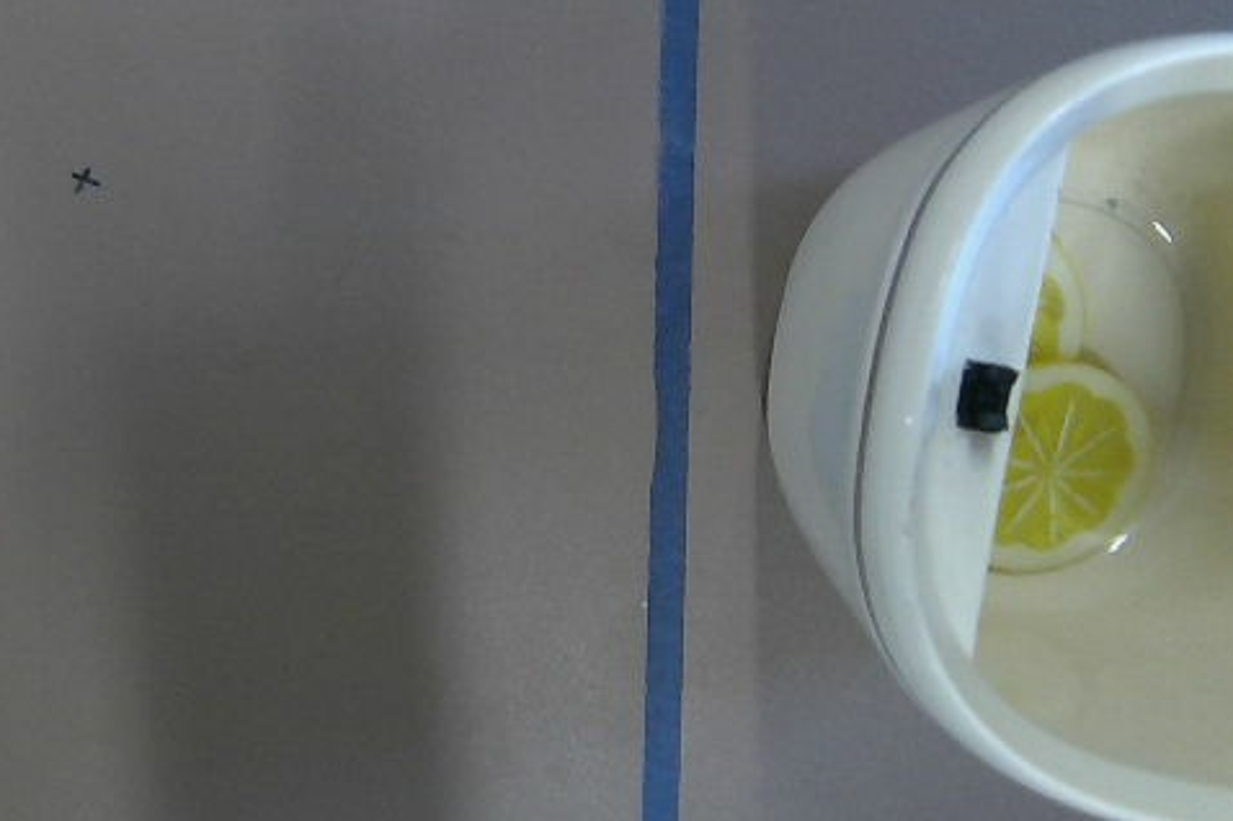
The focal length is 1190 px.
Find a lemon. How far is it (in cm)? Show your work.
Pixel: (1079, 460)
Endpoints: (1057, 564), (1097, 367)
Size in pixels = √((1097 - 1057)² + (564 - 367)²) = 201 px
Physical size ≈ 5.6 cm
Depth = focal length × physical size / size in pixels = 1190 × 5.6 / 201 = 33.2 cm
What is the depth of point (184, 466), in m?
0.342
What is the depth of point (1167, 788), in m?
0.200
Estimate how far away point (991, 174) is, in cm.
19.9
